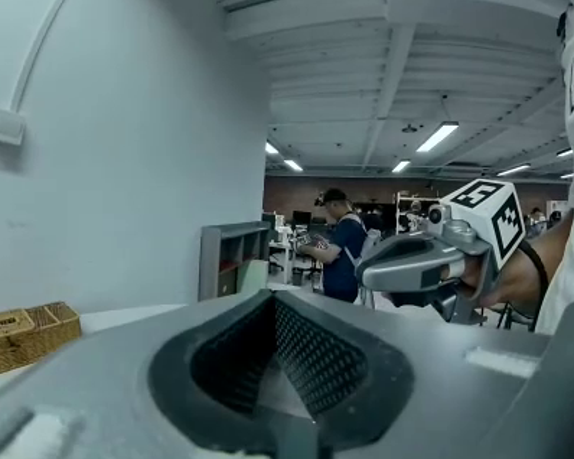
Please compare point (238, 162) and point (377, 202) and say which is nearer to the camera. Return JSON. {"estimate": "point (238, 162)"}
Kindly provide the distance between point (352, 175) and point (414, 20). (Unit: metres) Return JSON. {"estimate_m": 4.24}
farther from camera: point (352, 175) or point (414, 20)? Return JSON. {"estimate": "point (352, 175)"}
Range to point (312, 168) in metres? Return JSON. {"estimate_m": 5.21}
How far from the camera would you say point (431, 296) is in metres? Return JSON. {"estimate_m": 0.24}
